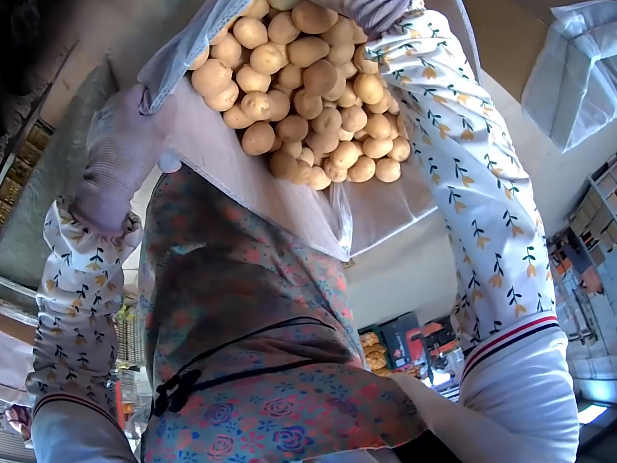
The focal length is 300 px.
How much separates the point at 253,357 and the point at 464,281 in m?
0.20

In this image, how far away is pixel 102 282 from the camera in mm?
202

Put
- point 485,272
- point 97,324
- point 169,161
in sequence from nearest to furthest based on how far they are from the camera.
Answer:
point 485,272 → point 97,324 → point 169,161

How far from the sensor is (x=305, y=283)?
0.50m

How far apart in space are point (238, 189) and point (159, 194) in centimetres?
23.8

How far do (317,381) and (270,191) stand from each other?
0.27 meters

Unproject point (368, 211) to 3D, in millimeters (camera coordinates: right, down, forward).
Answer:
(111, -36, 541)

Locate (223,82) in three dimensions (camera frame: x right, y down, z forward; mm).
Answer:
(-99, -177, 311)

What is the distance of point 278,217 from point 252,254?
0.11m

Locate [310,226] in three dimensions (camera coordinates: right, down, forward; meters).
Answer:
(0.003, -0.008, 0.478)

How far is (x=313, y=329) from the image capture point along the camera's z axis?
35.7 centimetres

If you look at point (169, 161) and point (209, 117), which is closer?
point (169, 161)

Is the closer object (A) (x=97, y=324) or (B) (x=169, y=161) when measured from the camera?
(A) (x=97, y=324)

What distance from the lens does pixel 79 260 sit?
0.18 metres

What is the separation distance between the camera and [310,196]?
0.56m

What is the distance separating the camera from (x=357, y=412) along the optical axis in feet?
0.62

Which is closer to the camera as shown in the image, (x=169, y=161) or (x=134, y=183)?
(x=134, y=183)

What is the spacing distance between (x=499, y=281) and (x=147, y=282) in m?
0.46

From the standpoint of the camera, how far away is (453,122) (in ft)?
0.65

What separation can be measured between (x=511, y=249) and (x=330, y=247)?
33.7 cm

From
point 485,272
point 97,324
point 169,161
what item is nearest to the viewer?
point 485,272

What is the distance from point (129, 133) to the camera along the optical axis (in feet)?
0.62

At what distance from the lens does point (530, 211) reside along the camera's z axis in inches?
7.41
